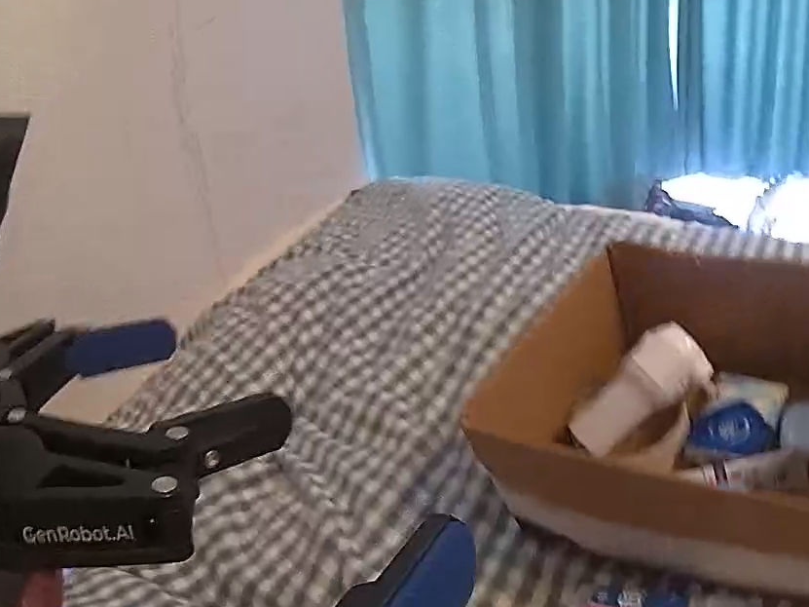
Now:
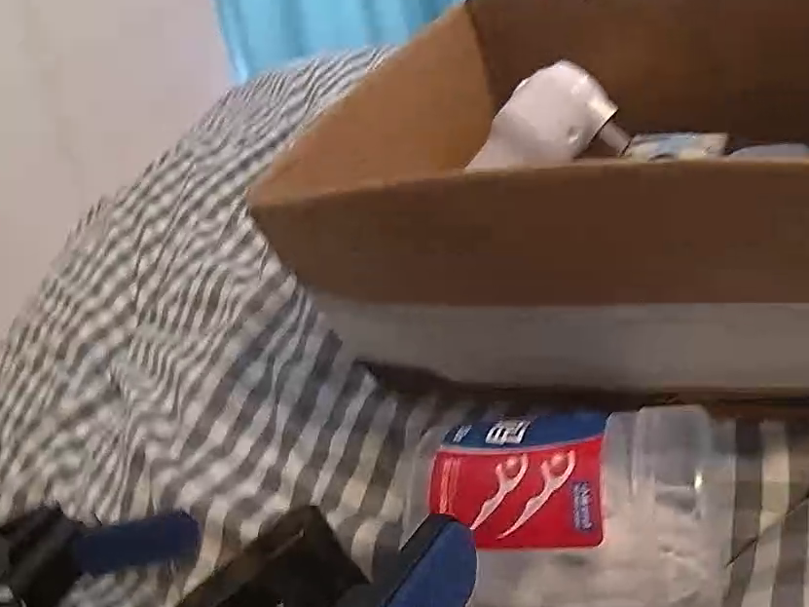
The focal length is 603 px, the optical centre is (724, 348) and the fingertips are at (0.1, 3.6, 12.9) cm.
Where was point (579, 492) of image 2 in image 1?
out of view
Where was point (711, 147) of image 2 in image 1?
[775, 400]
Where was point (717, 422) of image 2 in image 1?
[751, 601]
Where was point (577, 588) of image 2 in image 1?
out of view
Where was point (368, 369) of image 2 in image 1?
[516, 520]
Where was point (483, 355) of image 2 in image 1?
[611, 542]
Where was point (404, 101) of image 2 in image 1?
[560, 339]
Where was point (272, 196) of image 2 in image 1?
[475, 422]
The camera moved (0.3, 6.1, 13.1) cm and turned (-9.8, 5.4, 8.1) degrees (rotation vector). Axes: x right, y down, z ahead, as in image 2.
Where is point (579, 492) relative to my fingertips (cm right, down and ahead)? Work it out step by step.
Same point in image 1: out of view, so can't triangulate
Estimated depth ≈ 14.9 cm
Right of the camera ≈ -3.7 cm
Down from the camera ≈ 3.7 cm
From the fingertips = (right, down, depth) - fingertips = (-3.7, 3.7, 14.9) - (0.1, 3.6, 12.9) = (-3.8, 0.1, 2.0) cm
Would the fingertips close on that exact spot? no
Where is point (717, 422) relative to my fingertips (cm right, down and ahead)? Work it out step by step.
Same point in image 1: (751, 601)
Lens distortion: too large to triangulate
Estimated depth ≈ 22.0 cm
Right of the camera = (x - centre x) × depth / focal length = (717 - 724) × 22.0 / 603 = -0.3 cm
Down from the camera = (y - centre y) × depth / focal length = (422 - 348) × 22.0 / 603 = 2.7 cm
From the fingertips = (right, down, depth) - fingertips = (-0.3, 2.7, 22.0) - (0.1, 3.6, 12.9) = (-0.4, -0.9, 9.1) cm
Would the fingertips close on that exact spot? no
